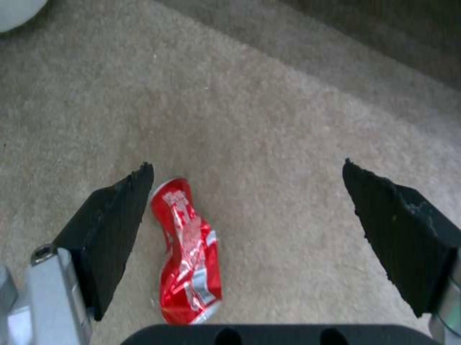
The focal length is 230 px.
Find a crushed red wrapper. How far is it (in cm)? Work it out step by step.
Location: (189, 249)
Endpoints: (166, 253), (218, 248)
Size in the image = sqrt((218 - 166)^2 + (253 - 248)^2) = 52 px
True size ≈ 6.1 cm
Distance from the camera = focal length * true size / size in the image = 230 * 6.1 / 52 = 27.0 cm
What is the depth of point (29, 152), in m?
0.288
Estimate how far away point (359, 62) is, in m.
0.497
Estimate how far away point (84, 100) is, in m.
0.324
